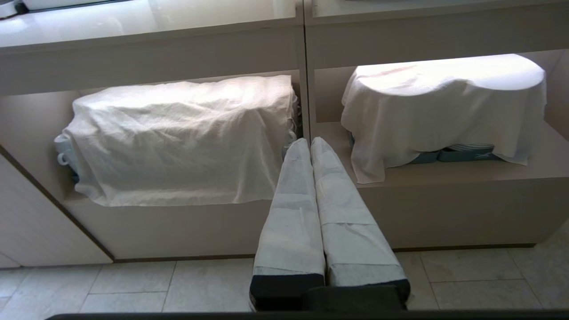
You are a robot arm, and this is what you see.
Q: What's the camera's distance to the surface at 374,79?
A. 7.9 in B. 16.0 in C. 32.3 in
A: C.
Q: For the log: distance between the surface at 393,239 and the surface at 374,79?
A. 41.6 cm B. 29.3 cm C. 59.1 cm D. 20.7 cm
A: C.
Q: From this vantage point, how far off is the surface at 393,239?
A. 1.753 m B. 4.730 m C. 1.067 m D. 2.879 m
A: C.
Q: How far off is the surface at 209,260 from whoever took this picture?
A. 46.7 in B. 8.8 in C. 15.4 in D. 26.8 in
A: A.
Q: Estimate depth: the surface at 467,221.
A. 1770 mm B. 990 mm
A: B.
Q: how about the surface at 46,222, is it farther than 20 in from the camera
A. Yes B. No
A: A.
